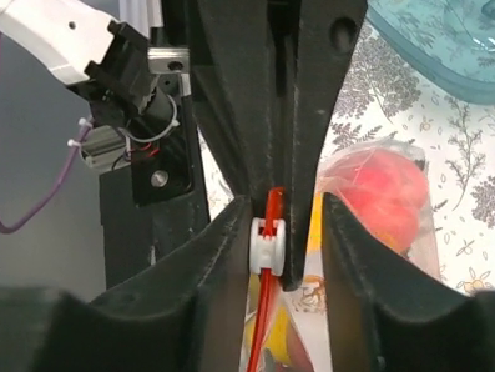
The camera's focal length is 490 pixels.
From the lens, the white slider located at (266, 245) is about six inches away.
